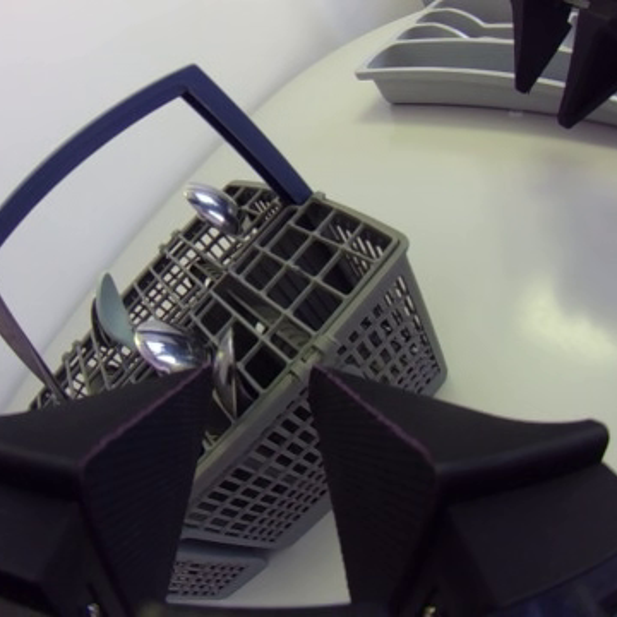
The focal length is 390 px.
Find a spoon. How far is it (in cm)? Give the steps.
Location: (218, 208)
Edges: (185, 187), (241, 224)
Apparent span = √((241 − 185)² + (224 − 187)²) = 67 px
Actual span ≈ 3.5 cm
Distance from the camera = focal length × actual span / apparent span = 390 × 3.5 / 67 = 20.4 cm
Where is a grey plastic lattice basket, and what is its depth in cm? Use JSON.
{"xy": [305, 283], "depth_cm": 15.8}
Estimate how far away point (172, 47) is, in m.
0.575
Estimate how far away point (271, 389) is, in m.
0.130
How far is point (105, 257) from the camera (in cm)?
61.2
